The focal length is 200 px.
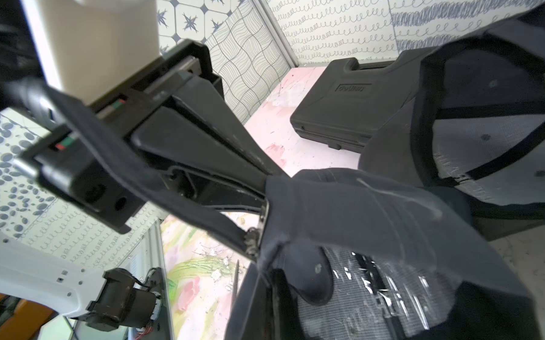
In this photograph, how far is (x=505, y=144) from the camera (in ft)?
0.84

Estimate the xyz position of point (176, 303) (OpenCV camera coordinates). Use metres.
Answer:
(-0.209, 0.271, 0.445)

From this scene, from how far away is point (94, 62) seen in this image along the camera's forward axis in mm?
74

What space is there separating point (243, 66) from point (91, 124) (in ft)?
2.30

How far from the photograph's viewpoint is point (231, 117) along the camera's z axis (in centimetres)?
10.0

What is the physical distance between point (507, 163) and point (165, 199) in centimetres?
36.7

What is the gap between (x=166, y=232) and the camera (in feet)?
2.08

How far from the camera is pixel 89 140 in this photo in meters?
0.07

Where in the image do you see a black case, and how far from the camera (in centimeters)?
[352, 113], 35.9 centimeters

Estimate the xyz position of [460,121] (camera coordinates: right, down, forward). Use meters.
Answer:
(0.254, -0.062, 0.280)

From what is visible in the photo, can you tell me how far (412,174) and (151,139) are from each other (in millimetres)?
302

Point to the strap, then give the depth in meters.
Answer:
(121, 158), 0.076 meters

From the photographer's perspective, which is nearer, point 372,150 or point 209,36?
point 372,150

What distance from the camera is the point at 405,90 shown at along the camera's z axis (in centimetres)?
31.8

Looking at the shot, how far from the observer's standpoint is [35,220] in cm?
53.9

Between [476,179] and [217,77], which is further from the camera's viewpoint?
[476,179]

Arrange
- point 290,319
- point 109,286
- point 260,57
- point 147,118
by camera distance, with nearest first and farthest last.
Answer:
point 290,319 → point 147,118 → point 109,286 → point 260,57

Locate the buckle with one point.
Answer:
(265,214)

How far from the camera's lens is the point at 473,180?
0.26 m

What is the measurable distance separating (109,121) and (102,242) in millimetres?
780
